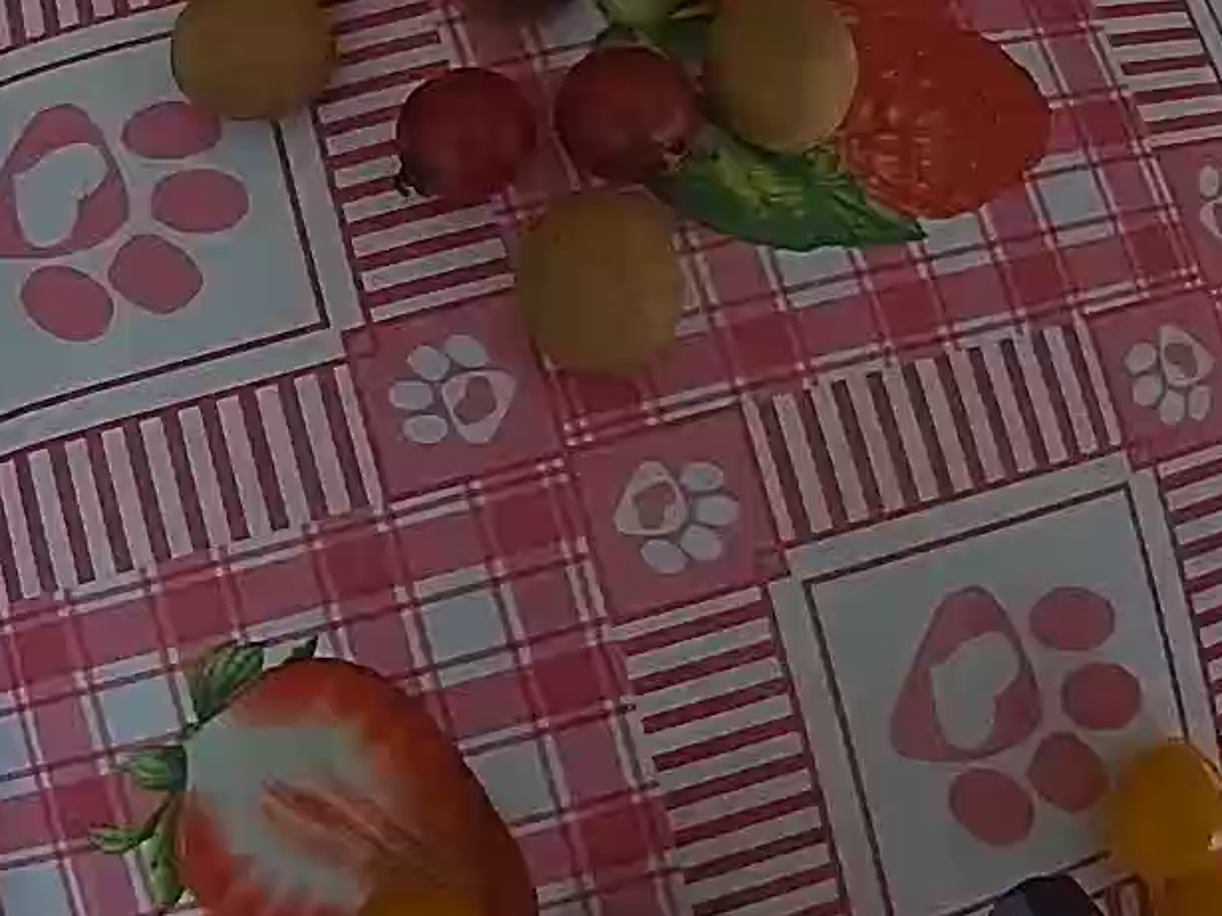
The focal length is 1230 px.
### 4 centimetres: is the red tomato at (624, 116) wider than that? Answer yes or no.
no

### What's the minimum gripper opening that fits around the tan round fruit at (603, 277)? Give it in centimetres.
2.6 centimetres

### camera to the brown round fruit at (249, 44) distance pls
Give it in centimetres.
18.3 centimetres

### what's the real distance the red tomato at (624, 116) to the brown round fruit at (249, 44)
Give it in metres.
0.061 metres

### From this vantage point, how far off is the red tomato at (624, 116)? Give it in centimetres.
18.6 centimetres

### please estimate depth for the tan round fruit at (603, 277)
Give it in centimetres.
18.4 centimetres

